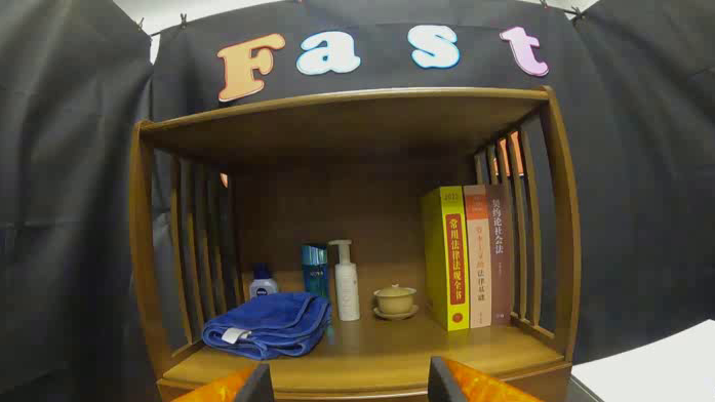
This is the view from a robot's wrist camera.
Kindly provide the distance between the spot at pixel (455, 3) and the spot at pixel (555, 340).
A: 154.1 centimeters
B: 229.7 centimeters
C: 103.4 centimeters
A
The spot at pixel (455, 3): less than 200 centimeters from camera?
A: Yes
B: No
A
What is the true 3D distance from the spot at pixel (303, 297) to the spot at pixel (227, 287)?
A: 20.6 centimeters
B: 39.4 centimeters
A
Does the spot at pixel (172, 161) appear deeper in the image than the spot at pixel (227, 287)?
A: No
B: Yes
A
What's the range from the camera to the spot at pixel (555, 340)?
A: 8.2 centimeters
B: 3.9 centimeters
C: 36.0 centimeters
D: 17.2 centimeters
C
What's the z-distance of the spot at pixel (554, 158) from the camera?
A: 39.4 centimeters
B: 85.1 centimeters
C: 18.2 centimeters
A
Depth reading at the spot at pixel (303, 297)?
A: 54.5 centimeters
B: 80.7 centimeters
A
